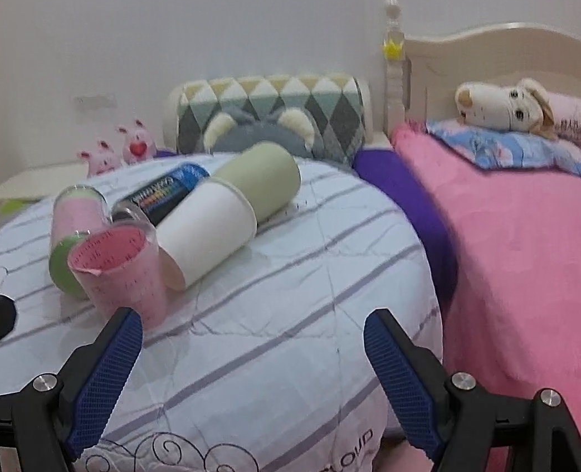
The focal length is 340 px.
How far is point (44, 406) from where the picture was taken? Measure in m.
0.058m
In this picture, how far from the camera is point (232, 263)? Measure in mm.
304mm
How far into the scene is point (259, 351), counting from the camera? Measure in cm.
21.4cm
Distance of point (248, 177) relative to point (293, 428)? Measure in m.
0.240m
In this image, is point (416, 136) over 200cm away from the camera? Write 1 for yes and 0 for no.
0
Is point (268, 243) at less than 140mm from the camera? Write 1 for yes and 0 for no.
0
